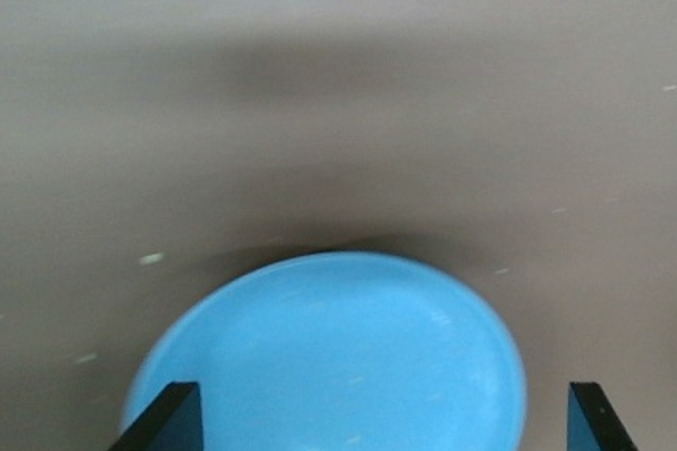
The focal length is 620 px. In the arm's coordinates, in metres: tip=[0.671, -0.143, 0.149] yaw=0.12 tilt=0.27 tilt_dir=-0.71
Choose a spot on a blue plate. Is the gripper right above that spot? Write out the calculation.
Blue plate: pixel (328, 395)
Where the gripper would land: (347, 197)
Offset right in the picture ≈ -0.016 m
Offset up in the picture ≈ -0.109 m
Picture right, in the arm's axes = (cos(yaw), sin(yaw)) = (cos(0.12), sin(0.12)) = (0.993, 0.120)
Picture up, in the arm's axes = (-sin(yaw), cos(yaw)) = (-0.120, 0.993)
Move = offset right · picture right + offset up · picture up = -0.016 · (0.993, 0.120) + (-0.109) · (-0.120, 0.993) = (-0.003, -0.110) m
Target = tip + move = (0.671, -0.143) + (-0.003, -0.110) = (0.668, -0.253) m
Length of the move = √((-0.003)² + (-0.110)²) = 0.110 m
Lined up (within 0.02 m)? 0.110 ≥ 0.02, so no
